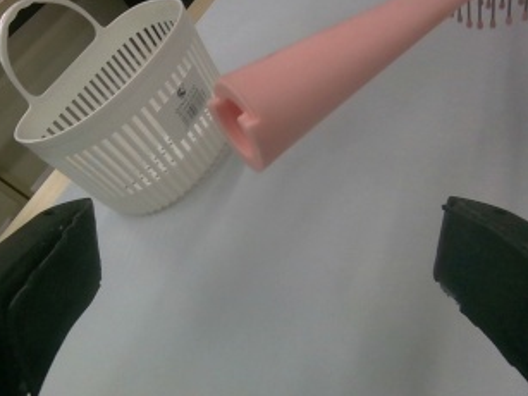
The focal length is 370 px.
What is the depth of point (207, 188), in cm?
28.9
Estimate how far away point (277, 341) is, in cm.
19.3
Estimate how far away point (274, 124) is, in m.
0.10
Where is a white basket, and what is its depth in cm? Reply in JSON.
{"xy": [119, 124], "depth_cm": 23.5}
